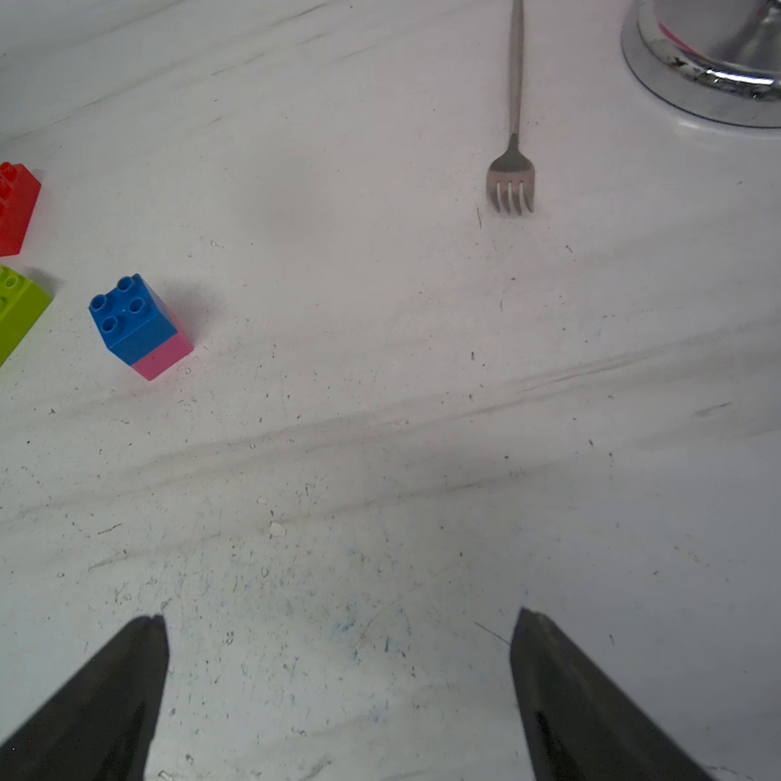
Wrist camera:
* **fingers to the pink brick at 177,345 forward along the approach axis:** 17 cm
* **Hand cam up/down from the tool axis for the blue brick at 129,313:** up
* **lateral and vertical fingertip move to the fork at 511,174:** 10 cm right, 8 cm up
